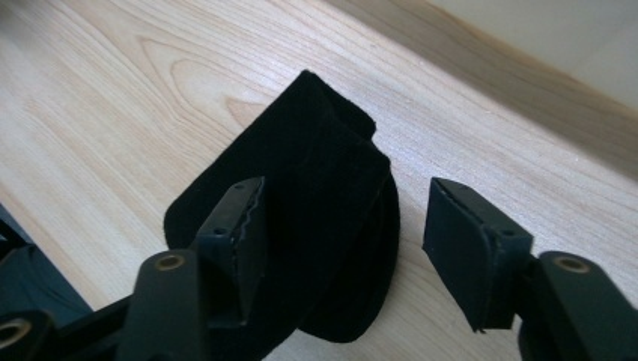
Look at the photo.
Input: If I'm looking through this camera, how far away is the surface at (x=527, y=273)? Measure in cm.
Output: 6.8 cm
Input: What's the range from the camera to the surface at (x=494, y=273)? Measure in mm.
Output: 68 mm
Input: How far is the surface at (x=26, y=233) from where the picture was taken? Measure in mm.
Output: 196 mm
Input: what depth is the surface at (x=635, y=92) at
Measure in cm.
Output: 11.3 cm
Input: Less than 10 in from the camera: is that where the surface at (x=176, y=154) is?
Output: yes
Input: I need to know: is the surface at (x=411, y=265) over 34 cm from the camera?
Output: no
